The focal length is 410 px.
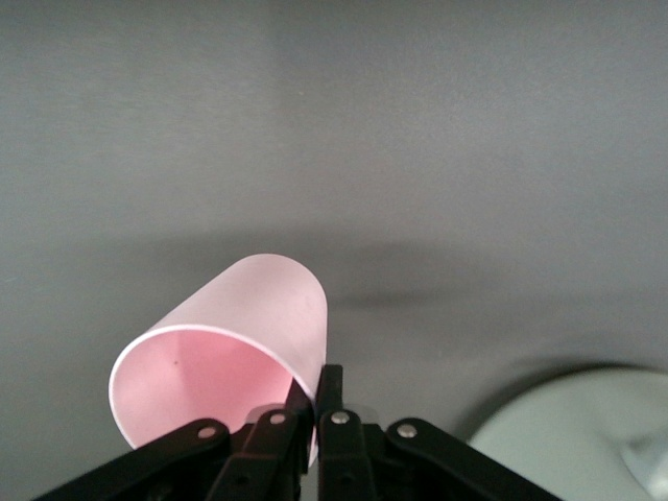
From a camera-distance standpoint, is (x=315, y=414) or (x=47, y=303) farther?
(x=47, y=303)

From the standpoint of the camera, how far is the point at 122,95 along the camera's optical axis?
0.898 feet

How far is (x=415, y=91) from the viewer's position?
26.1 centimetres

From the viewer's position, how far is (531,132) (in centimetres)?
26.3

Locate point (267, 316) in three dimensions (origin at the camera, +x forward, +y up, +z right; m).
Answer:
(0.161, -0.026, -0.027)

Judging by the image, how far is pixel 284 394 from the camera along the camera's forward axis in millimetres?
224

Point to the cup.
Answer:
(234, 338)

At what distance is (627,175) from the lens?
0.870 ft

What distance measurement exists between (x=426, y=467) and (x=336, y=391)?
5.0 centimetres

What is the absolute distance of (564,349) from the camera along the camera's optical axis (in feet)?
0.98

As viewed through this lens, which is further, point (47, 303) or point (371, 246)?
point (47, 303)

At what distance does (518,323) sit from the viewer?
0.30 meters

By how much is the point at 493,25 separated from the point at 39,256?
0.36 meters

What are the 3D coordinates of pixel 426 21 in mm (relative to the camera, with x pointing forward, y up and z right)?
(250, 144, 56)

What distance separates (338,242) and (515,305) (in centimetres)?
13.6

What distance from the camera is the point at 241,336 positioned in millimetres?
144

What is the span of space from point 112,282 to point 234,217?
113mm
